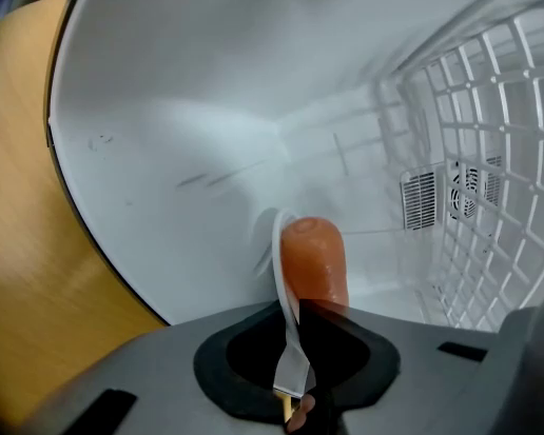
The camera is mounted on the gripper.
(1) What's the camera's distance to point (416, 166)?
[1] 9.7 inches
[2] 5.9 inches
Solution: [2]
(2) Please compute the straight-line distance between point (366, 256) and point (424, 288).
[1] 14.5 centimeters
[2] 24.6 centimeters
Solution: [1]
